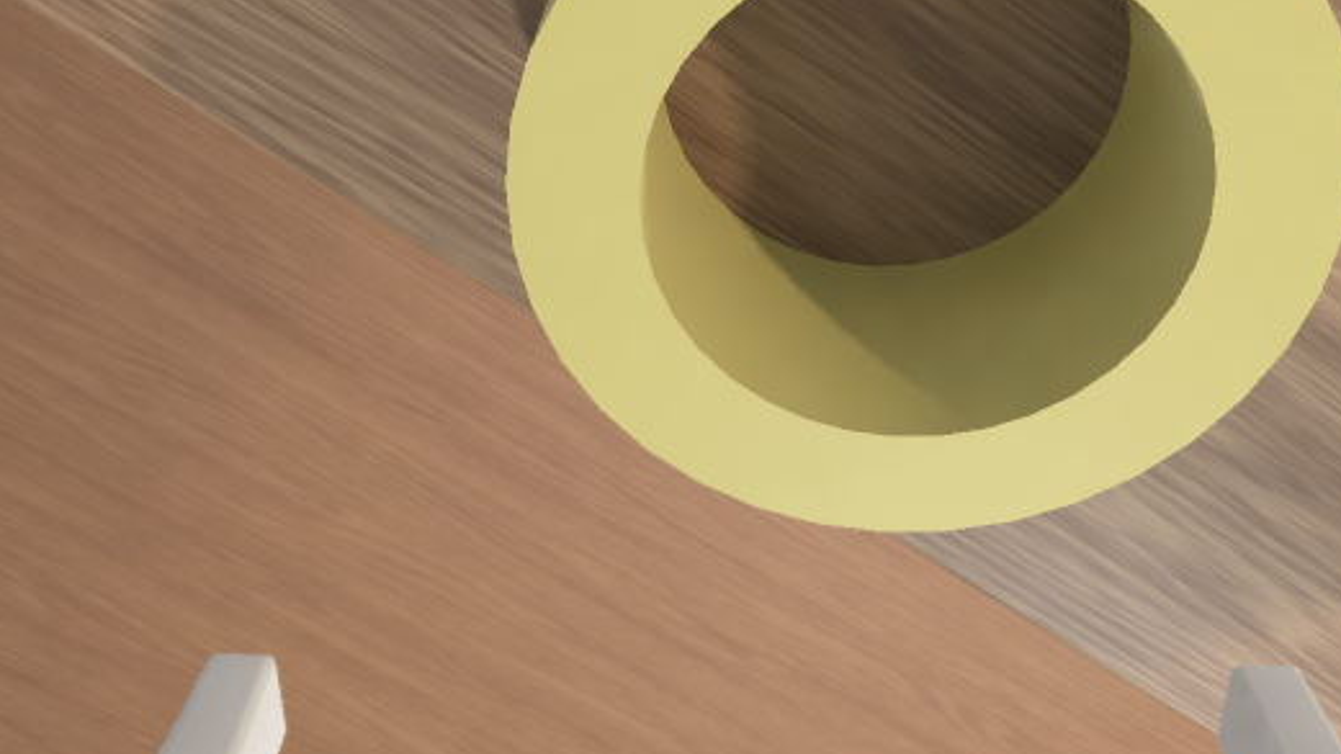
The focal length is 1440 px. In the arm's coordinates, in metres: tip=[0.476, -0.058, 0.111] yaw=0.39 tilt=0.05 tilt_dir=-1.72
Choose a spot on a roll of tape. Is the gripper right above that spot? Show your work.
Roll of tape: pixel (1012, 320)
Spot straight below the gripper: (752, 77)
Gap right in the picture ≈ 0.042 m
Gap up in the picture ≈ -0.030 m
Picture right, in the arm's axes = (cos(yaw), sin(yaw)) = (cos(0.39), sin(0.39)) = (0.925, 0.380)
Picture up, in the arm's axes = (-sin(yaw), cos(yaw)) = (-0.380, 0.925)
Move = gap right · picture right + gap up · picture up = 0.042 · (0.925, 0.380) + (-0.030) · (-0.380, 0.925) = (0.050, -0.012) m
Goal = tip + move = (0.476, -0.058) + (0.050, -0.012) = (0.526, -0.070) m
Length of the move = √(0.050² + (-0.012)²) = 0.051 m
Lined up (within 0.02 m)? 0.051 ≥ 0.02, so no
